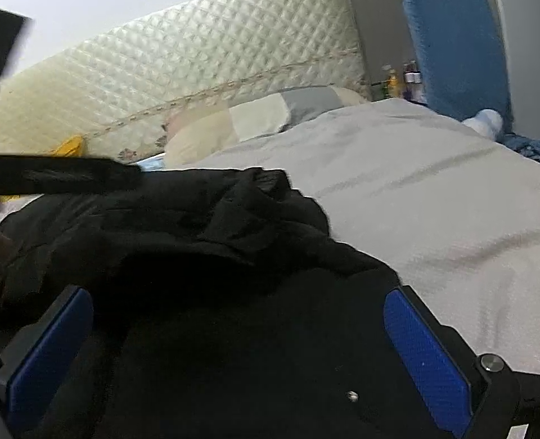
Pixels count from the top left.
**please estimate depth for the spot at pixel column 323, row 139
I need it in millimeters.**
Somewhere near 778mm.

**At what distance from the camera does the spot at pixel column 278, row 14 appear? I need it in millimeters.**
1096mm or so.

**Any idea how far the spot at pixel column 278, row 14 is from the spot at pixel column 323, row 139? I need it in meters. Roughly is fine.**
Close to 0.64m.

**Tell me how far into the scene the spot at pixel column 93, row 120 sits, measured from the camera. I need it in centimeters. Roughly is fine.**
I'd estimate 117cm.

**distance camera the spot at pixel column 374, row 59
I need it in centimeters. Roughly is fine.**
About 123cm.

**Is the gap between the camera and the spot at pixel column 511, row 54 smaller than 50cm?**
No.

